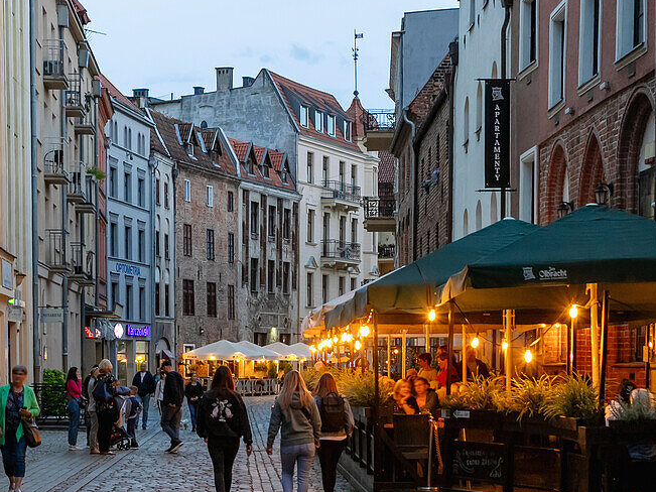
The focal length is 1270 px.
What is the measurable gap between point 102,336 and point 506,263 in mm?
42051

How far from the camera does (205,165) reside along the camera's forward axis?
7218 cm

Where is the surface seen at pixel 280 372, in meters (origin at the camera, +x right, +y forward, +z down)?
(-2.28, 60.99, 6.08)

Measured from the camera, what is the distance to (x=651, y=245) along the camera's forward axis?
1135cm

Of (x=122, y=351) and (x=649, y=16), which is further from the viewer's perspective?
(x=122, y=351)

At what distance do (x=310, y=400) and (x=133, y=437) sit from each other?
13.1m

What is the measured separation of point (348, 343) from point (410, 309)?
19.2 metres

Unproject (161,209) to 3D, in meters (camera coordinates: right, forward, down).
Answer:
(-8.82, 67.44, -1.95)

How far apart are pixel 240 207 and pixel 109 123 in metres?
16.6

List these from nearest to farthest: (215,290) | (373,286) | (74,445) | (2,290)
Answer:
(373,286), (74,445), (2,290), (215,290)

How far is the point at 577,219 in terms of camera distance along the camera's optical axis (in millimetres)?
12229

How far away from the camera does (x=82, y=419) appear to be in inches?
1339

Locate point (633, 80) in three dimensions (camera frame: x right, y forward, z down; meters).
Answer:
(4.29, 18.01, -2.32)

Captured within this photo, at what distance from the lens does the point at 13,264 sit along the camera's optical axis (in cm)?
3265

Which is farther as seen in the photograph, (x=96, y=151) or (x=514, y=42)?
(x=96, y=151)

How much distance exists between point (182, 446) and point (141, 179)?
130ft

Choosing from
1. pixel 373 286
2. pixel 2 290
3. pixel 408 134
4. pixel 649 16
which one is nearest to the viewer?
pixel 373 286

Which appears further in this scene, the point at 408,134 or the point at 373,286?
the point at 408,134

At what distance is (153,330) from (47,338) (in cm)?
2414

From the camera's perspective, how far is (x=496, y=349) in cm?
2724

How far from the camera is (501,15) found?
28.4 meters

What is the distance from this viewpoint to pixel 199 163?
235 feet

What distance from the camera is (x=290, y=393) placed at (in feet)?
43.2
